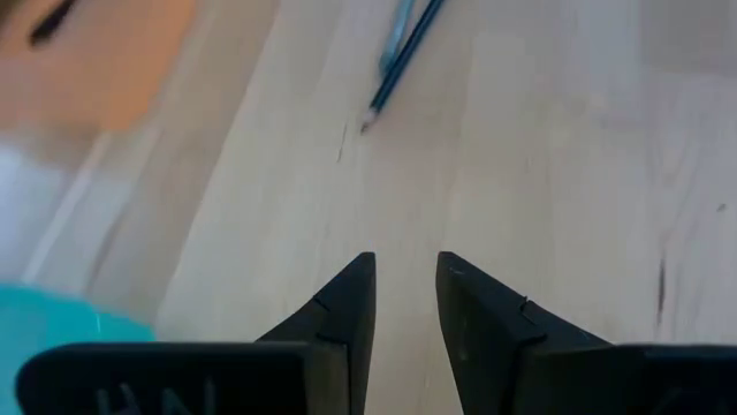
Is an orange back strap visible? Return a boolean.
False
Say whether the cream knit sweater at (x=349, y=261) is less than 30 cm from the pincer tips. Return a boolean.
I can't see the cream knit sweater here.
Are the gripper fingertips closer than 8.5 cm to the grey pencil at (x=401, y=60)? Return a boolean.
False
